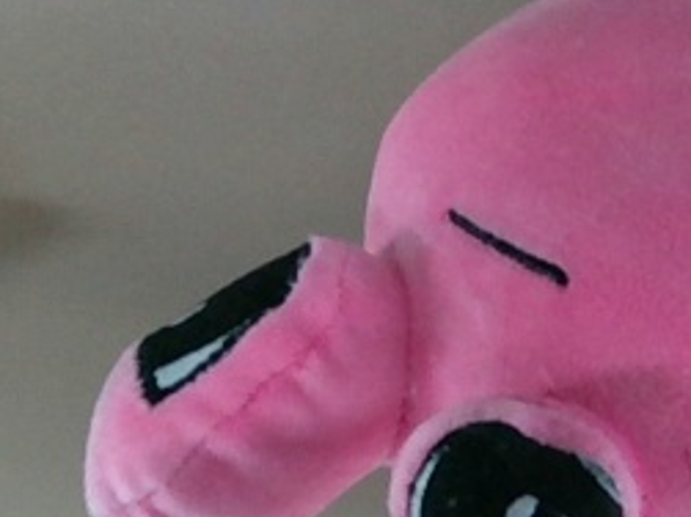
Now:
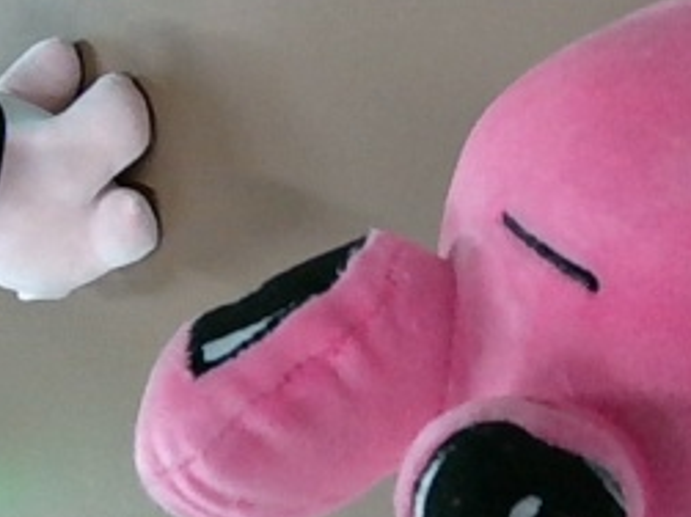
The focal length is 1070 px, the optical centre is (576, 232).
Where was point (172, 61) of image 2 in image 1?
out of view
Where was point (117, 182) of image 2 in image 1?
out of view
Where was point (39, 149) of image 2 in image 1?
out of view
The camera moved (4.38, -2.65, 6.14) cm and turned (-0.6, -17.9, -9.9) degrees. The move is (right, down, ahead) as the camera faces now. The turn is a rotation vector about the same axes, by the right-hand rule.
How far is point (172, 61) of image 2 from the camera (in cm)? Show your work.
Match in image 1: out of view, so can't triangulate
Depth by eye ≈ 48.7 cm
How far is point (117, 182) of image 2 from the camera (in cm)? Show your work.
Match in image 1: out of view, so can't triangulate
Depth by eye ≈ 53.8 cm
